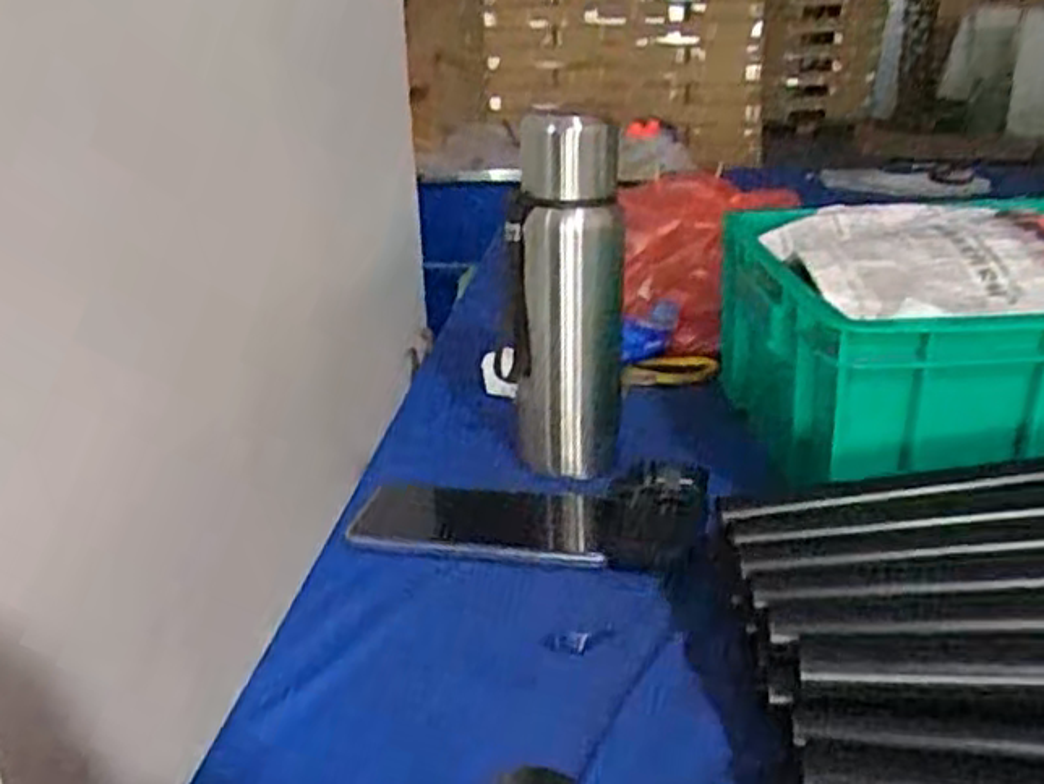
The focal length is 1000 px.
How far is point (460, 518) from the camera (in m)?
0.63
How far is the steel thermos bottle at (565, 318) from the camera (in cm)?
67.4
